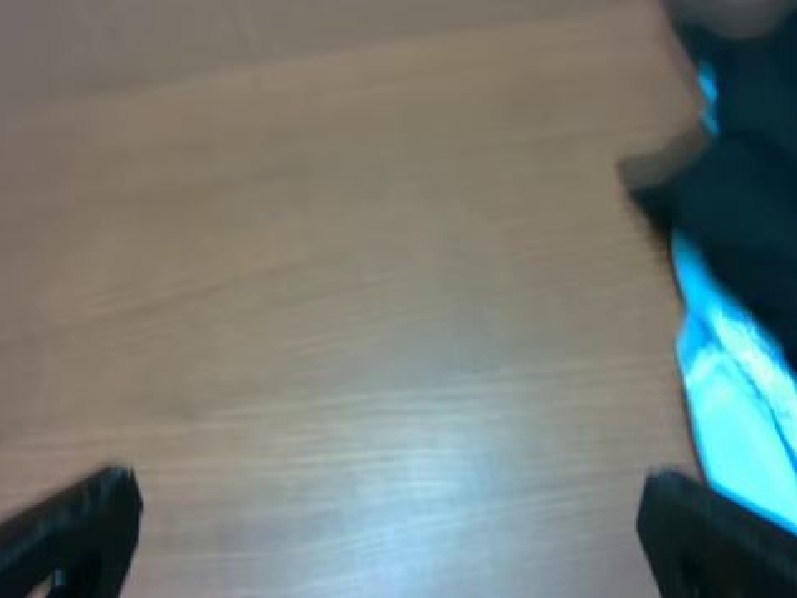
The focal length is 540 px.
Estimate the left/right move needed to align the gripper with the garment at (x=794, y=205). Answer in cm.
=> Roughly 27.6 centimetres right for the garment at (x=794, y=205).
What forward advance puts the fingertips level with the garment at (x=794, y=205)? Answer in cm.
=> 28.9 centimetres from the fingertips.
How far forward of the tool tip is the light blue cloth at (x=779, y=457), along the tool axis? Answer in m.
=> 0.171 metres or so.
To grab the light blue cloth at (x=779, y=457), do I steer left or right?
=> My answer: right.
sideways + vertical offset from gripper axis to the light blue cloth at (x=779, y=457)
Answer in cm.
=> Move the gripper 22.4 centimetres right and 14.0 centimetres down.
